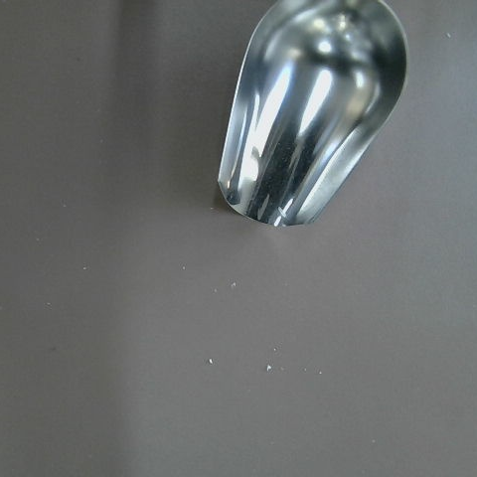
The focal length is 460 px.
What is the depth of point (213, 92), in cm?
31.0
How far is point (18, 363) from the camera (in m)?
0.31
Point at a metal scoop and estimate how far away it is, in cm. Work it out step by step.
Pixel: (323, 75)
Endpoints: (237, 90), (381, 126)
Size in the image = √((381 - 237)² + (126 - 90)²) = 148 px
Actual size ≈ 9.5 cm
Distance = focal length × actual size / size in the image = 460 × 9.5 / 148 = 29.5 cm
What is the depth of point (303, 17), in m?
0.28
